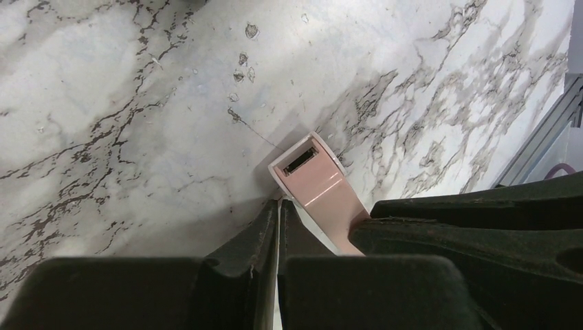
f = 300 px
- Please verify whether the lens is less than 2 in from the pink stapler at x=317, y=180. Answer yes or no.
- no
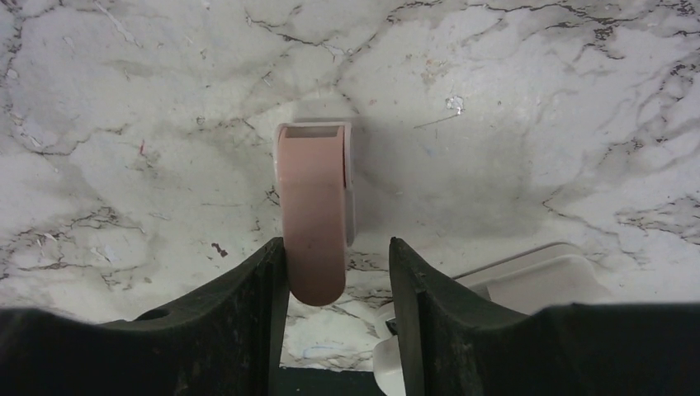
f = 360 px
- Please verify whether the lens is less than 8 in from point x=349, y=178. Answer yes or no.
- yes
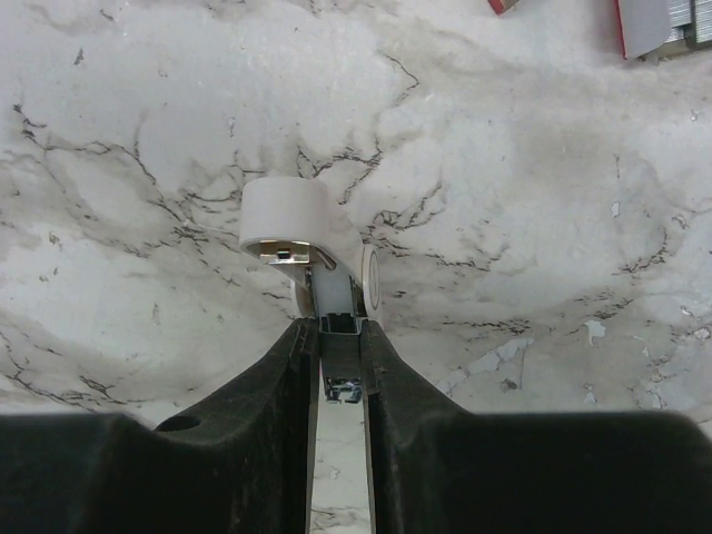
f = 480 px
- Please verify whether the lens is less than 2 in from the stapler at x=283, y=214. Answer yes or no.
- no
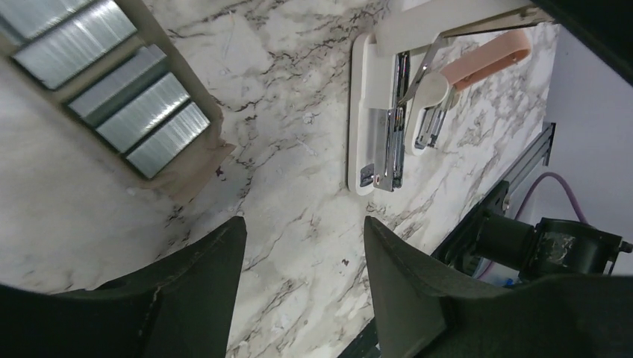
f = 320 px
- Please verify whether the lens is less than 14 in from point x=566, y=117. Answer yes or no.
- no
